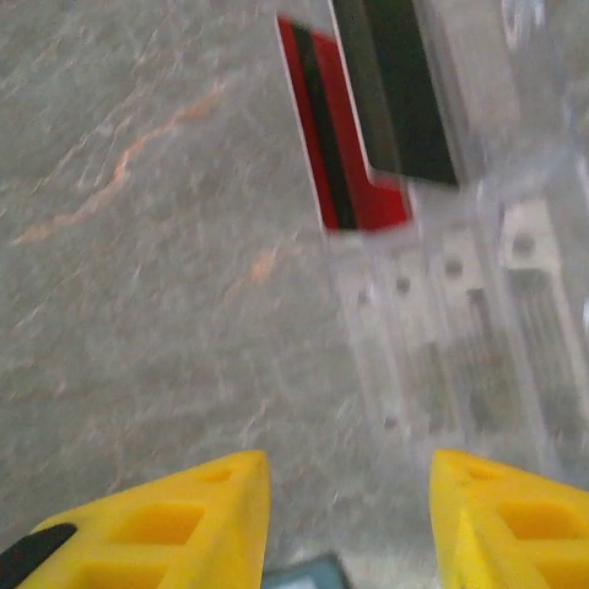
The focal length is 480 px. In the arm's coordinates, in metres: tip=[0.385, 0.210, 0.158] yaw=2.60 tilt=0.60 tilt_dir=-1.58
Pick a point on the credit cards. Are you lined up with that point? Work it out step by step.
Credit cards: at (350, 184)
Going straight down, the gripper lands at: (446, 380)
Offset right in the picture ≈ -0.026 m
Offset up in the picture ≈ 0.079 m
Picture right, in the arm's axes = (cos(yaw), sin(yaw)) = (cos(2.60), sin(2.60)) = (-0.857, 0.516)
Picture up, in the arm's axes = (-sin(yaw), cos(yaw)) = (-0.516, -0.857)
Move = offset right × picture right + offset up × picture up = -0.026 × (-0.857, 0.516) + 0.079 × (-0.516, -0.857) = (-0.018, -0.081) m
New position = tip + move = (0.385, 0.210) + (-0.018, -0.081) = (0.367, 0.129) m
Length of the move = √((-0.018)² + (-0.081)²) = 0.083 m
Lined up (within 0.02 m)? 0.083 ≥ 0.02, so no
